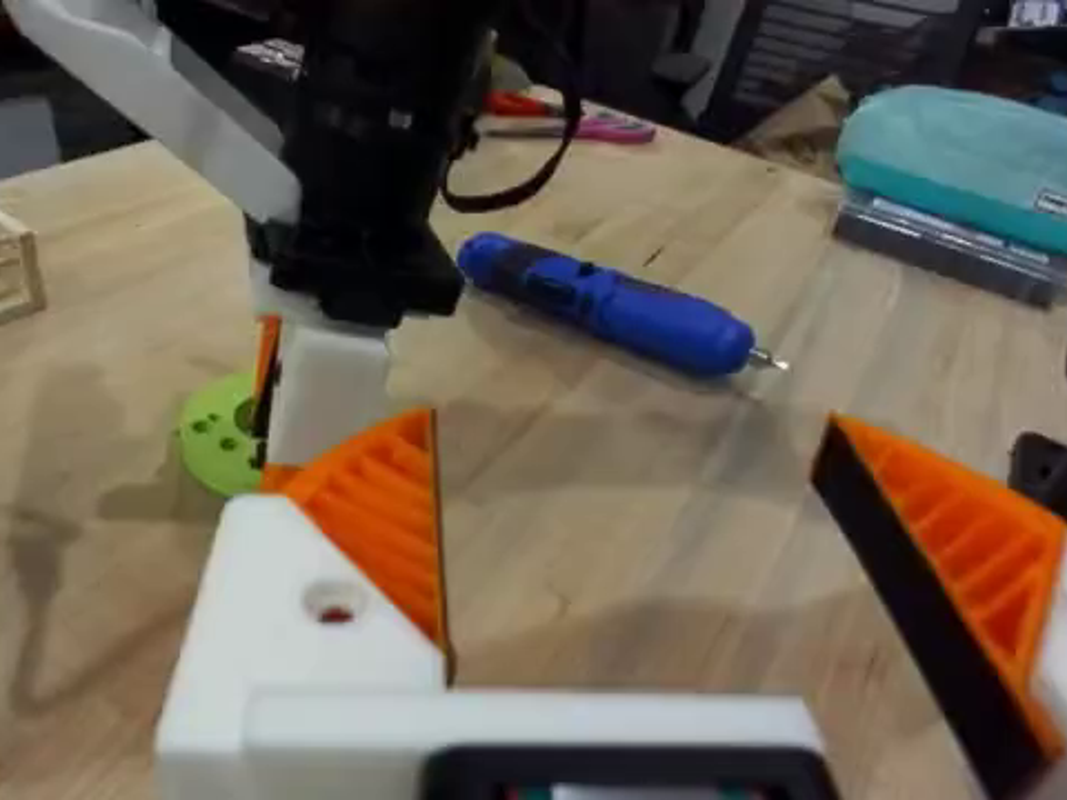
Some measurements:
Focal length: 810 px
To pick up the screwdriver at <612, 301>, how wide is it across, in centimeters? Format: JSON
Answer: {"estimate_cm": 4.6}
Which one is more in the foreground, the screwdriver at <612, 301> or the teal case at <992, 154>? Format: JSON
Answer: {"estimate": "screwdriver"}
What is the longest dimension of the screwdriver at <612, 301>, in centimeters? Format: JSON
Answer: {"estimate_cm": 20.6}
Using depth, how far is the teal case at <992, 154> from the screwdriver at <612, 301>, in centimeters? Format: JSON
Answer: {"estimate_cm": 45.5}
